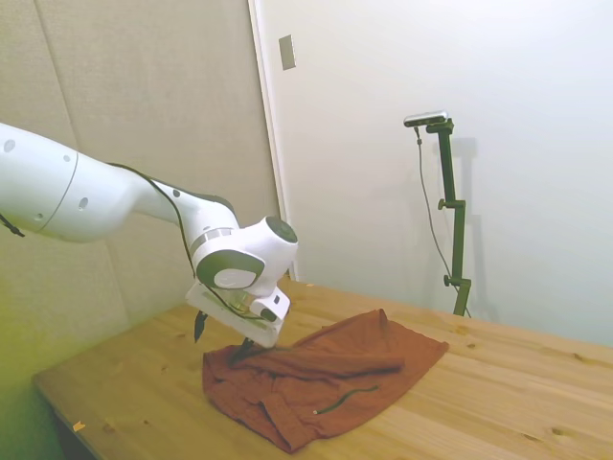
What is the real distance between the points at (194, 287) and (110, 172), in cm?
31.5
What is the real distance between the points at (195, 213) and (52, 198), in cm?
25.3
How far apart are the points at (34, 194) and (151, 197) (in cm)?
19.2
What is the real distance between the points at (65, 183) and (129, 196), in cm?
8.1
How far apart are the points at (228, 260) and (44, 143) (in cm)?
27.8
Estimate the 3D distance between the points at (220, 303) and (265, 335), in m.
0.11
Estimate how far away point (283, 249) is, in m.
0.64
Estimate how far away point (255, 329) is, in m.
0.74
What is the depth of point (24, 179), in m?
0.40
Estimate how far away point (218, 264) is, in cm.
58.6
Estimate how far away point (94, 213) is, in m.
0.45
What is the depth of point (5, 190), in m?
0.39
